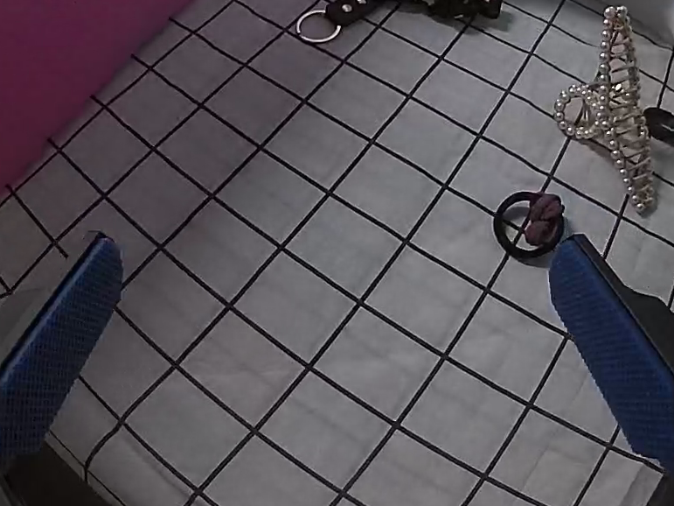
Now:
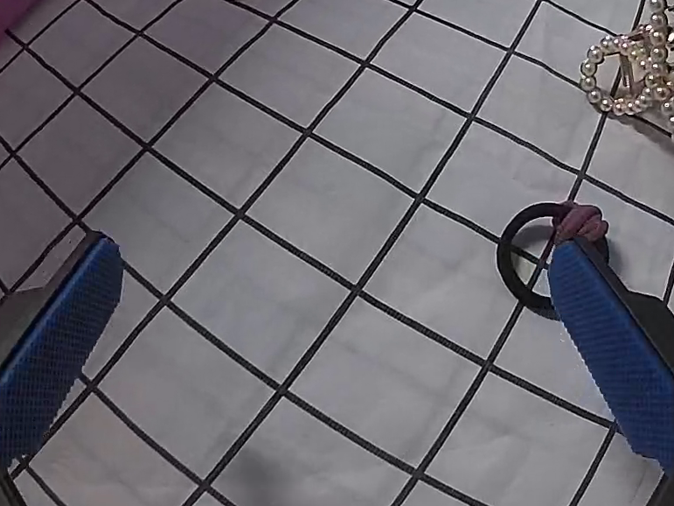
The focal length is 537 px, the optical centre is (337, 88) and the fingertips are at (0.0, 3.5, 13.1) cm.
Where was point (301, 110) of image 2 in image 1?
[366, 127]
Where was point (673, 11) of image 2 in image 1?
[616, 72]
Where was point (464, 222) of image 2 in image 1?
[473, 202]
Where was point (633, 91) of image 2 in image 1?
[590, 122]
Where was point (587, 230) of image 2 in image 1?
[550, 209]
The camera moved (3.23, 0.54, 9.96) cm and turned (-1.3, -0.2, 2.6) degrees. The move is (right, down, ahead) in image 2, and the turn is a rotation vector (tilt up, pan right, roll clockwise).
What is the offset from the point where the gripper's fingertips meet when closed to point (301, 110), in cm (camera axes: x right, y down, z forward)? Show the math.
Match in image 1: (366, 127)
Lens distortion: small
With the camera's turn undone = (366, 127) rotated by (1.3, 0.2, -2.6) degrees = (369, 113)
Shift in x = 369 - 301 = 68 px
Pixels from centre = 369 - 337 = 32 px
Depth = (focal length * move right - pixels from centre * move ahead) / shift = (537 * 3.23 - 32 * 9.96) / 68 = (1734.51 - 318.72) / 68 = 1415.79 / 68 = 20.8 cm
Right of the camera = (x - centre x) * depth / focal length = (301 - 337) * 20.8 / 537 = -1.4 cm
Down from the camera = (y - centre y) * depth / focal length = (110 - 88) * 20.8 / 537 = 0.9 cm
Offset = (right, down, depth) - fingertips = (-1.4, 0.9, 20.8) - (0.0, 3.5, 13.1) = (-1.4, -2.6, 7.7) cm
Between the fingers? no
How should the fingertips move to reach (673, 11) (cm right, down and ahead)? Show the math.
Match in image 1: (616, 72)
Lens distortion: too large to triangulate
Estimated depth ≈ 16.2 cm
Right of the camera ≈ 11.9 cm
Down from the camera ≈ -2.7 cm
Offset = (right, down, depth) - fingertips = (11.9, -2.7, 16.2) - (0.0, 3.5, 13.1) = (11.9, -6.2, 3.1) cm
Between the fingers? no
